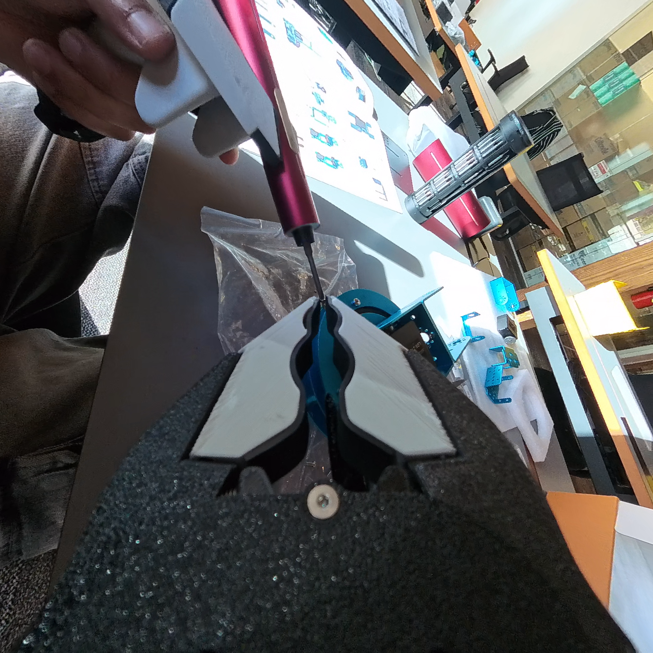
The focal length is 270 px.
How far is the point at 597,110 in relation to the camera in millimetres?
3482

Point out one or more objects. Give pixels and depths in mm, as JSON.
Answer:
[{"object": "printed sheet", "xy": [335, 116], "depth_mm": 431}, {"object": "grey bit holder", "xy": [459, 177], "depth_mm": 423}, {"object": "screwdriver", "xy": [282, 141], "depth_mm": 135}]

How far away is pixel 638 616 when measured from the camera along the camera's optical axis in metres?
0.33

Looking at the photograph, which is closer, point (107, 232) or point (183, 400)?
point (183, 400)

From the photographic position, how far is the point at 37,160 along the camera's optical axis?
0.957 feet

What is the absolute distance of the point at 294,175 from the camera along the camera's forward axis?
13.6 cm

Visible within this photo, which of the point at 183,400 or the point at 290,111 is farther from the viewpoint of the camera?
the point at 290,111

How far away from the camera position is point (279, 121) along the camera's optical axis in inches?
5.26

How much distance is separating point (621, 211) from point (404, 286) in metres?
4.54

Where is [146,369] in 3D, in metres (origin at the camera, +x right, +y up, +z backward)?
(-0.116, -0.028, -0.176)

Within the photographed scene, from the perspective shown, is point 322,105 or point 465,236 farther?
point 465,236

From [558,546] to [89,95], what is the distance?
0.27 metres

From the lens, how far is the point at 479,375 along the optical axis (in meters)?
0.44

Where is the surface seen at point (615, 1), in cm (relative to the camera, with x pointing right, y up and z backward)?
(365.2, 410.4, -346.3)

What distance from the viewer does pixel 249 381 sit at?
83 mm

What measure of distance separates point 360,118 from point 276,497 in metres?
0.58

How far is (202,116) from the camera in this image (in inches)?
6.65

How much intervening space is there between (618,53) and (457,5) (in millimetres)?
2928
